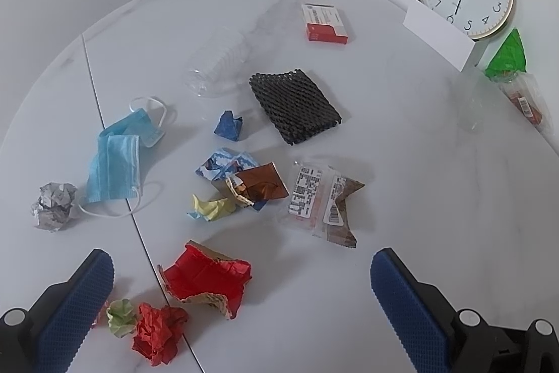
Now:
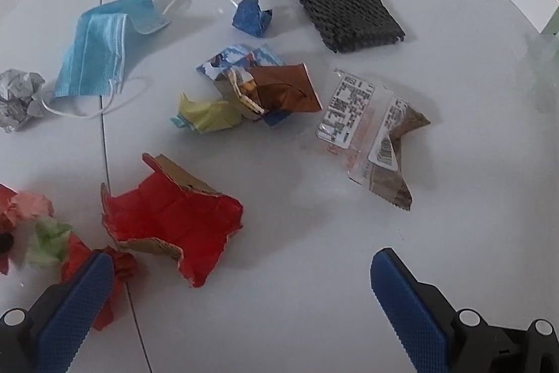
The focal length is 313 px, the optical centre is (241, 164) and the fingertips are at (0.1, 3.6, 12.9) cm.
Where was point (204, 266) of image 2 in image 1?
[233, 305]
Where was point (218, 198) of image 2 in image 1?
[232, 262]
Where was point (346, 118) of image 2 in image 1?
[305, 198]
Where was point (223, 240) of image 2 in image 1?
[241, 287]
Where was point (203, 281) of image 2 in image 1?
[235, 315]
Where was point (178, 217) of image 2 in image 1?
[206, 278]
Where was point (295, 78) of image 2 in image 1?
[268, 175]
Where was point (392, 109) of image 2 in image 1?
[335, 185]
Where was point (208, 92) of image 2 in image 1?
[210, 191]
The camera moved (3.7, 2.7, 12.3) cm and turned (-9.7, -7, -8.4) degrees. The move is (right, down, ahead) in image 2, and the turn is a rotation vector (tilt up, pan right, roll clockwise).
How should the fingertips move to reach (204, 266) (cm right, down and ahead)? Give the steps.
Same point in image 1: (233, 305)
Lens distortion: small
With the camera's turn undone = (233, 305) rotated by (9.7, 7, 8.4) degrees = (255, 246)
Shift in x = 255 - 204 = 51 px
Pixels from centre = 255 - 241 = 14 px
Depth = (focal length × move right - pixels from centre × move ahead) / shift = (313 × 3.7 - 14 × 12.3) / 51 = (1158.1 - 172.2) / 51 = 985.9 / 51 = 19.3 cm
Right of the camera ≈ -2.4 cm
Down from the camera ≈ 6.6 cm
Offset = (right, down, depth) - fingertips = (-2.4, 6.6, 19.3) - (0.1, 3.6, 12.9) = (-2.5, 3.0, 6.4) cm
Between the fingers? no
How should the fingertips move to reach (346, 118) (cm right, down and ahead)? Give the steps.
Same point in image 1: (305, 198)
Lens distortion: too large to triangulate
Depth by eye ≈ 21.3 cm
Right of the camera ≈ 7.5 cm
Down from the camera ≈ -3.2 cm
Offset = (right, down, depth) - fingertips = (7.5, -3.2, 21.3) - (0.1, 3.6, 12.9) = (7.4, -6.8, 8.4) cm
Between the fingers? no
